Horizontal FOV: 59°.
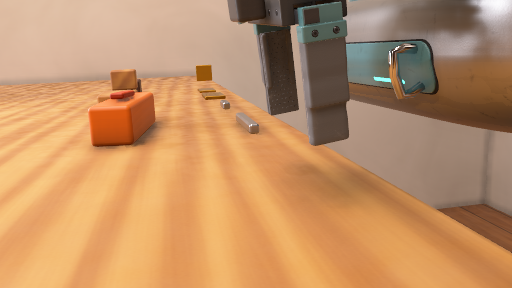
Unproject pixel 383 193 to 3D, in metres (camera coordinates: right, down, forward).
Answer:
(0.096, 0.037, 0.343)

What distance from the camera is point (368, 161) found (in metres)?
2.332

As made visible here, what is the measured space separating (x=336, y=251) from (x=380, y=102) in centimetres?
24.4

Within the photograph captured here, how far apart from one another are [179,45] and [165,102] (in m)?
1.086

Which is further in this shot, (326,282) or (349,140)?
(349,140)

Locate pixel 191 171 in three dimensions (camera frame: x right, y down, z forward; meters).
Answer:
(-0.061, 0.026, 0.427)

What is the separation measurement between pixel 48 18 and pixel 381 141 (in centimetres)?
165.3

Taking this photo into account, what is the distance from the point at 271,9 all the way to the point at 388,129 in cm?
211.0

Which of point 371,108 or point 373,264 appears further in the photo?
point 371,108

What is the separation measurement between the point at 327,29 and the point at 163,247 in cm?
17.1

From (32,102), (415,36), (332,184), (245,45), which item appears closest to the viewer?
(415,36)

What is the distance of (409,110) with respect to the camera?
0.414 meters

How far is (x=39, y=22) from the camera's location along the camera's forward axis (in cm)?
190.2

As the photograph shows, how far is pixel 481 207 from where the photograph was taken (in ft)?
8.096

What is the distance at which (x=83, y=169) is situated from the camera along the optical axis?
45.1 cm

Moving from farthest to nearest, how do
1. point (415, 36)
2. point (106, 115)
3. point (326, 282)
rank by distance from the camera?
point (106, 115) > point (415, 36) > point (326, 282)

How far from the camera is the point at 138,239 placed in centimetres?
27.7

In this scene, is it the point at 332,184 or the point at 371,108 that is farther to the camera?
the point at 371,108

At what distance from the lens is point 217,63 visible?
2082 mm

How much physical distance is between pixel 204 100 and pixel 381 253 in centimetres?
81.4

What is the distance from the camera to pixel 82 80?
1980 millimetres

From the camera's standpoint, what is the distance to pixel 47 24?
1.910 m

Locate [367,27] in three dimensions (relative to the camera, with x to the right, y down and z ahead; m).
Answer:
(0.101, -0.105, 0.411)
